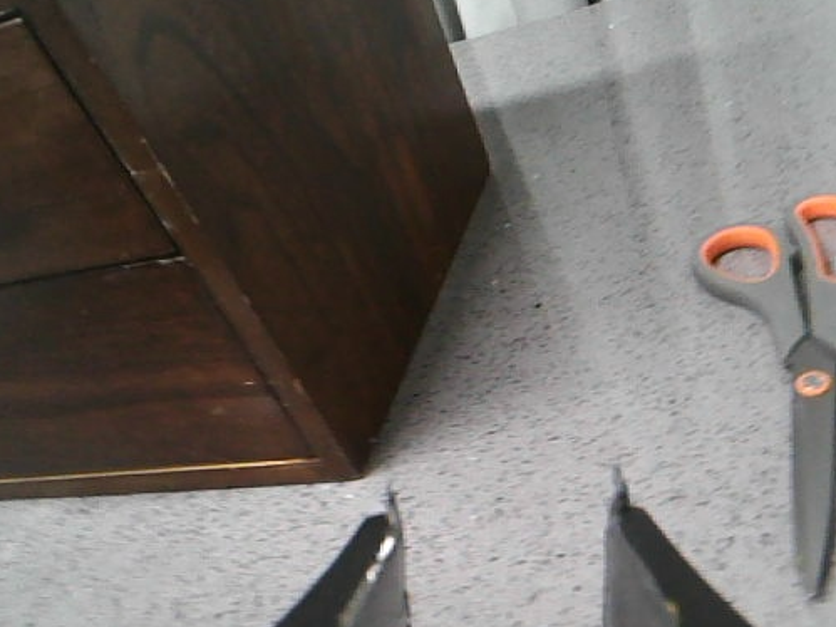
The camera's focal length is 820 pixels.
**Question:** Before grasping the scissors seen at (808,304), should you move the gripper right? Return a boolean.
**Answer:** true

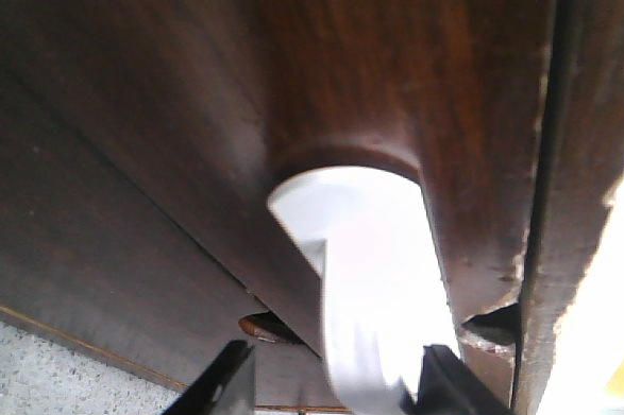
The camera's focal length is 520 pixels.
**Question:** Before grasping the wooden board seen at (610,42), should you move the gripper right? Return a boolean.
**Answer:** true

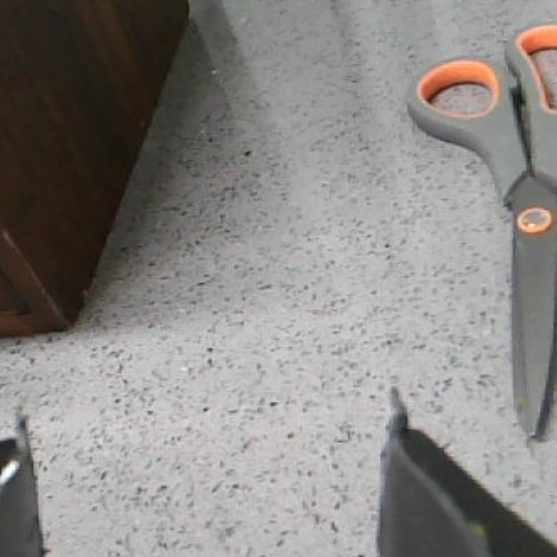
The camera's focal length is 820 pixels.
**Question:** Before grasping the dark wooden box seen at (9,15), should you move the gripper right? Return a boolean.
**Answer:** false

